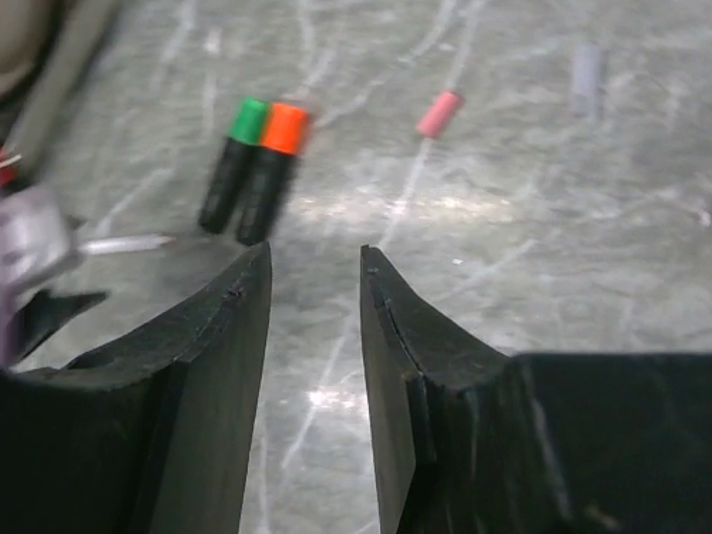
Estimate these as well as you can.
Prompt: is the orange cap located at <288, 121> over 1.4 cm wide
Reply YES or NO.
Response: YES

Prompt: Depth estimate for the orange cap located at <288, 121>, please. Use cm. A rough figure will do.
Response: 39 cm or so.

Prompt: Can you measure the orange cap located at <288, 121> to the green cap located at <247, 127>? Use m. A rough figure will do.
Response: Close to 0.04 m.

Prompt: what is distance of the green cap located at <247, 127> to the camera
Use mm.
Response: The green cap located at <247, 127> sits about 412 mm away.

